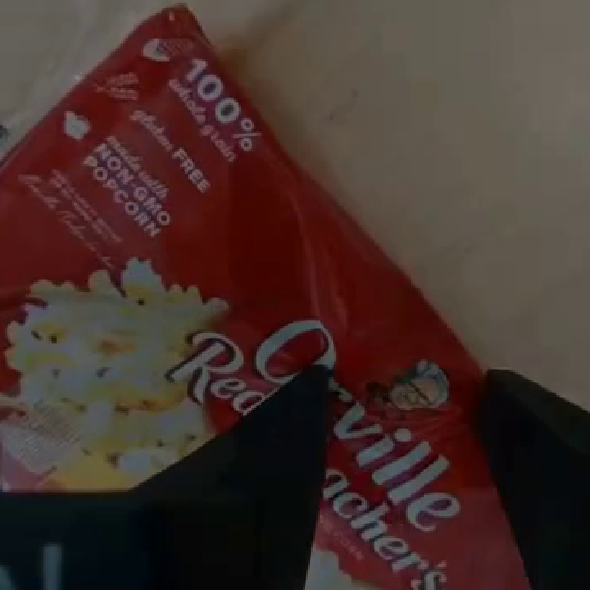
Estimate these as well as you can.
What translation, sideways and vertical only, points the jaws at the red popcorn bag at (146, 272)? Report lengths in centimeters. Answer in a sentence. Lining up the fingers on the red popcorn bag means moving them 4.8 centimeters to the left and 2.8 centimeters up.
Need depth of the red popcorn bag from the camera. Report lengths in centimeters. Answer in a sentence. Relative to the camera, the red popcorn bag sits at a depth of 9.4 centimeters.
